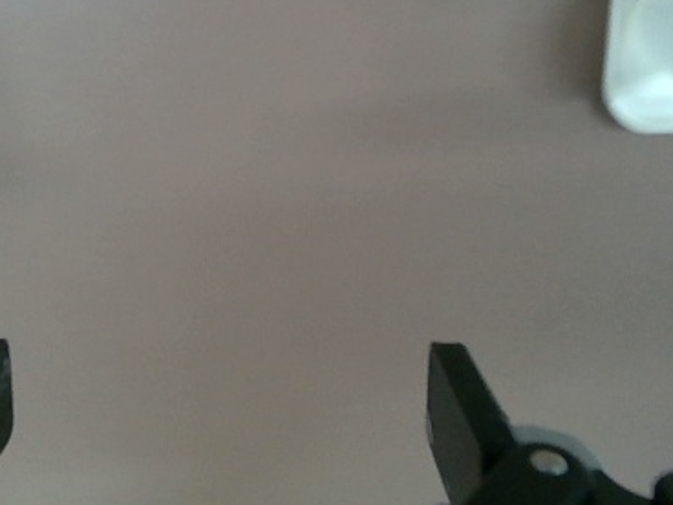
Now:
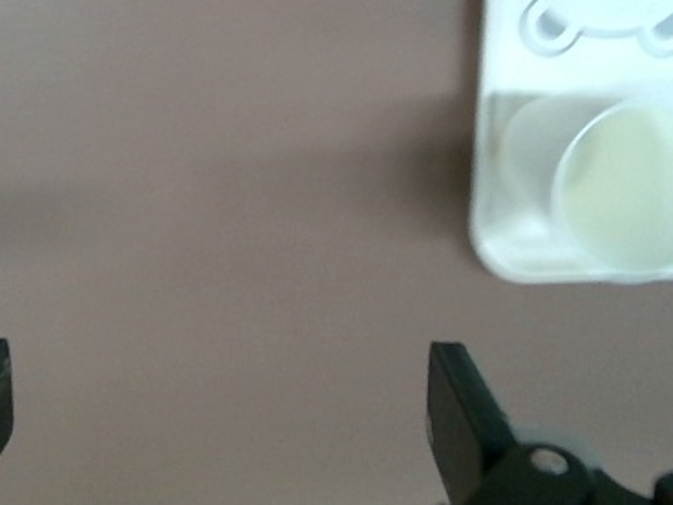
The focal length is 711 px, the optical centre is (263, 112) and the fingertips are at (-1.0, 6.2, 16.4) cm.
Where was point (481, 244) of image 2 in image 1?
[613, 102]
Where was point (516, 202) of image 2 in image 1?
[643, 68]
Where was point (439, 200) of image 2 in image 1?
[577, 68]
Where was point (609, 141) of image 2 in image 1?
out of view
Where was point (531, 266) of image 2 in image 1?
[654, 119]
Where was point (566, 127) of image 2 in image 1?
out of view
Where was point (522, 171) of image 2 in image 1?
[648, 42]
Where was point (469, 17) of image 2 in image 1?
out of view
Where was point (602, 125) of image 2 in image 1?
out of view
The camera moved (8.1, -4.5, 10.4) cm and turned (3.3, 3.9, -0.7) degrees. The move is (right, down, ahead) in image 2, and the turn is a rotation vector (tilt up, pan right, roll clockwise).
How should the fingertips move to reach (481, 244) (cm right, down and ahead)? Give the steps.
In image 1: (613, 102)
Lens distortion: small
Without the rotation = (613, 102) rotated by (-3.3, -3.9, 0.7) degrees = (555, 147)
Parallax in y = 147 - 244 = -97 px
Pixels from centre = 147 - 112 = 35 px
Depth = (focal length * move down - pixels from centre * move ahead) / parallax = (711 * (-4.5) - 35 * 10.4) / (-97) = (-3199.5 - 364) / (-97) = -3563.5 / (-97) = 36.7 cm
Right of the camera = (x - centre x) * depth / focal length = (481 - 263) * 36.7 / 711 = 11.3 cm
Down from the camera = (y - centre y) * depth / focal length = (244 - 112) * 36.7 / 711 = 6.8 cm
Offset = (right, down, depth) - fingertips = (11.3, 6.8, 36.7) - (-1.0, 6.2, 16.4) = (12.3, 0.6, 20.3) cm
Would closing now pinch that exact spot? no
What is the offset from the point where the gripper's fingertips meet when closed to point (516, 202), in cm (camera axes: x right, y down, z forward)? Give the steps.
In image 1: (643, 68)
Lens distortion: small
Without the rotation = (643, 68) rotated by (-3.3, -3.9, 0.7) degrees = (583, 114)
Parallax in y = 114 - 202 = -88 px
Pixels from centre = 114 - 112 = 2 px
Depth = (focal length * move down - pixels from centre * move ahead) / parallax = (711 * (-4.5) - 2 * 10.4) / (-88) = (-3199.5 - 20.8) / (-88) = -3220.3 / (-88) = 36.6 cm
Right of the camera = (x - centre x) * depth / focal length = (516 - 263) * 36.6 / 711 = 13.0 cm
Down from the camera = (y - centre y) * depth / focal length = (202 - 112) * 36.6 / 711 = 4.6 cm
Offset = (right, down, depth) - fingertips = (13.0, 4.6, 36.6) - (-1.0, 6.2, 16.4) = (14.0, -1.6, 20.2) cm
Would closing now pinch that exact spot? no
